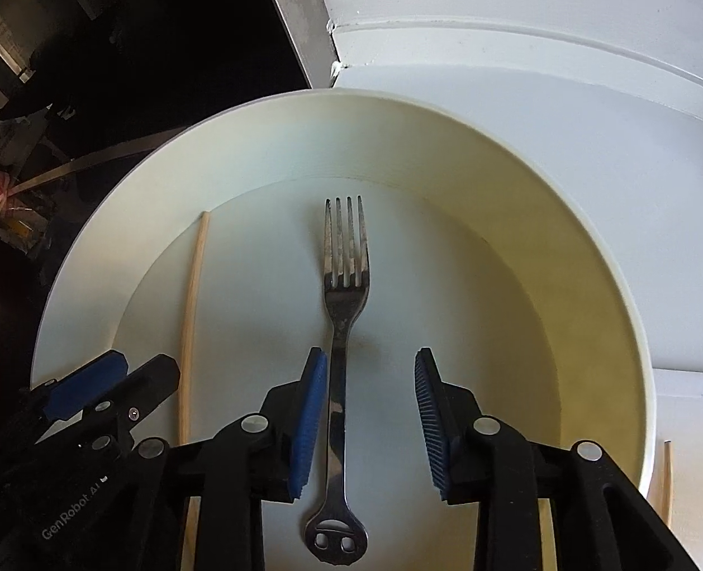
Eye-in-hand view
From this vantage point, how far off is the spot at pixel (159, 332)? Report lengths in mm. Just the number.
Answer:
180
I'm checking: the spot at pixel (130, 48) further than 80 mm from the camera?
Answer:
yes
Quick check: how far is the spot at pixel (159, 332) from the spot at pixel (193, 348)? Report lengths in mm. Just the number.
Answer:
30
What distance separates the spot at pixel (582, 122) from the camera? Report lengths in mm. Just the number.
Answer:
192
Say how far the spot at pixel (130, 48) is from the spot at pixel (194, 243). Report lengths in mm. Just the number.
Answer:
189
